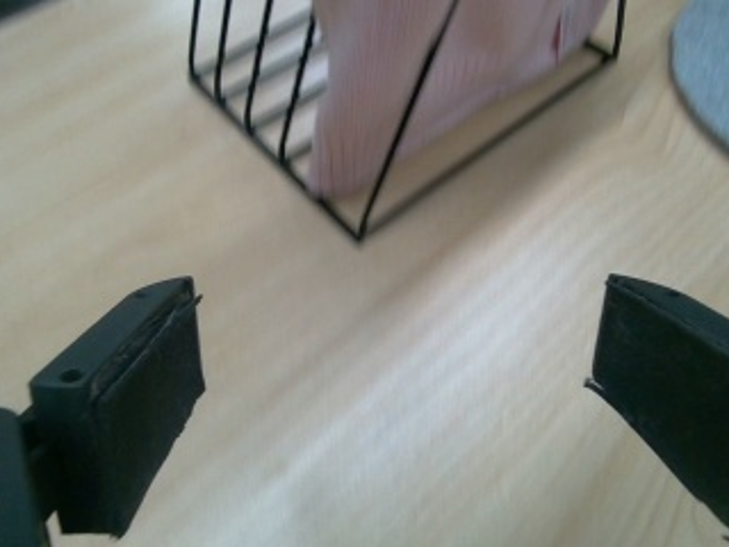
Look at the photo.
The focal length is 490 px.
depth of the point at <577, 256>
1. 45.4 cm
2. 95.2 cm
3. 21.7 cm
3. 21.7 cm
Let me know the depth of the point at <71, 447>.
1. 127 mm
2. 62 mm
2. 62 mm
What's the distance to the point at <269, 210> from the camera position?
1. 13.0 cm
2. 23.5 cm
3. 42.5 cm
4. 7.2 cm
2. 23.5 cm
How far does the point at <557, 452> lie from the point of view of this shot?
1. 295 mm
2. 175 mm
2. 175 mm
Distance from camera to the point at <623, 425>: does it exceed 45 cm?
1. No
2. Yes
1. No
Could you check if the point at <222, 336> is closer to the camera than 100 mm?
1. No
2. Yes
1. No
